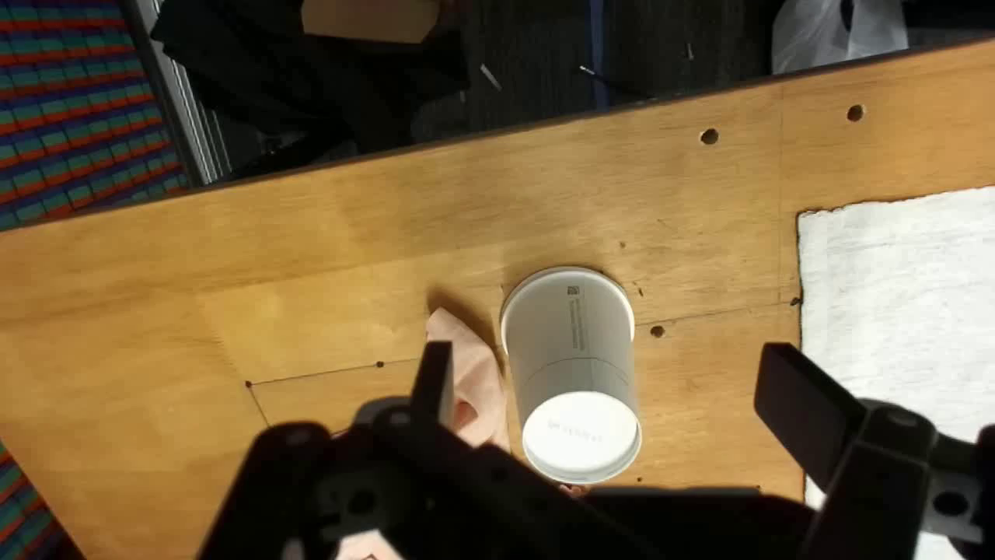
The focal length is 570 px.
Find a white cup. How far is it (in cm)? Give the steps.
Position in the image: (568, 321)
Endpoints: (563, 266), (577, 483)
Size in pixels = sqrt((577 - 563)^2 + (483 - 266)^2) = 217 px
True size ≈ 13.2 cm
Distance = focal length * true size / size in pixels = 570 * 13.2 / 217 = 34.7 cm
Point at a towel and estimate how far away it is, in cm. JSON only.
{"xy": [896, 257], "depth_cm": 36.1}
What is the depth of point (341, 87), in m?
1.05
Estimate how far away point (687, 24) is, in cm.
107.2
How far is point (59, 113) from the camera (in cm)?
85.9
